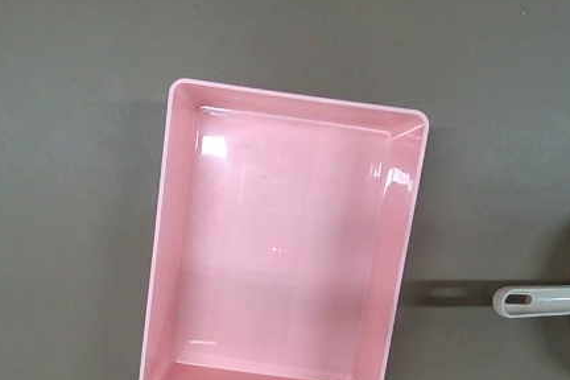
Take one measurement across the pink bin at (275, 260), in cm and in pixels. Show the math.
True size ≈ 24.2 cm
Edge pixels: (155, 241), (401, 275)
Size in pixels = √((401 − 155)² + (275 − 241)²) = 248 px
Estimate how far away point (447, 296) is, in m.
0.599
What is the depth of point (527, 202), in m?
0.584
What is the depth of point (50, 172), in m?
0.572
